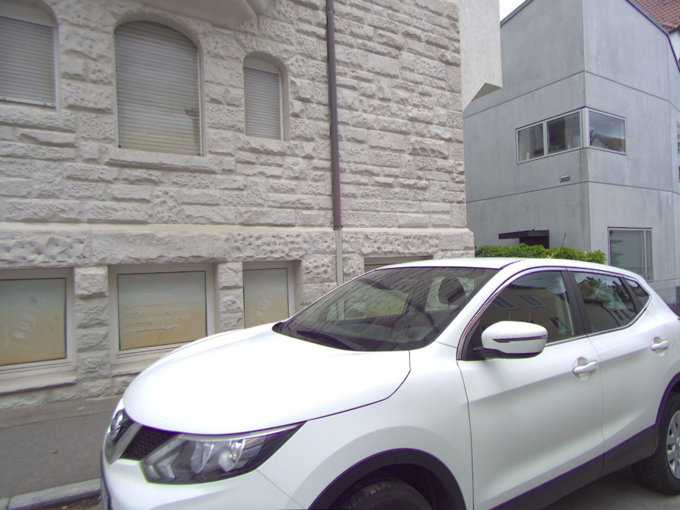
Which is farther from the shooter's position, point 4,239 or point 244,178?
point 244,178

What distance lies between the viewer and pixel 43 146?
422 cm

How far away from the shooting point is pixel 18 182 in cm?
411

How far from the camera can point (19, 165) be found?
411 cm

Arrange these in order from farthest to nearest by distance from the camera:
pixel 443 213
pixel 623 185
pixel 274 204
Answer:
pixel 623 185, pixel 443 213, pixel 274 204

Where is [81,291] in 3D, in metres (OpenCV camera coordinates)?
(-2.69, 0.36, 4.29)

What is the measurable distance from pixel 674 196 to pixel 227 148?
1722cm

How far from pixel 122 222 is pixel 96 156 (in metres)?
0.73

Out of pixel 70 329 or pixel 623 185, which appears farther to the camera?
pixel 623 185

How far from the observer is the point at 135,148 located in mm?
4854

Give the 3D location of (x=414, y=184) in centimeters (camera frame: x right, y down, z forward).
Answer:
(122, -112, 693)

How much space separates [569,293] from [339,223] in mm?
3833

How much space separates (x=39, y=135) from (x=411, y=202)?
5.01m

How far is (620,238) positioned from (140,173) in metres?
49.4

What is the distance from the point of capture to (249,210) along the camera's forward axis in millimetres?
5370

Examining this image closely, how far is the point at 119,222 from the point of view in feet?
15.0

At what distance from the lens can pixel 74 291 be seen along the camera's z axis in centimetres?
427

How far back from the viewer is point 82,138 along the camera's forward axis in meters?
4.41

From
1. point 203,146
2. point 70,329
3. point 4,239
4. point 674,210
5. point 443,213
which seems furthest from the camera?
point 674,210

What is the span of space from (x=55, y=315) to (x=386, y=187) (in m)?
4.69

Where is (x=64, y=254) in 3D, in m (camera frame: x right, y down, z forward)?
(-2.84, -0.01, 4.23)

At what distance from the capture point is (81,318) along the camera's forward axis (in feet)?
14.1

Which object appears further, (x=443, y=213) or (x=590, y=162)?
(x=590, y=162)
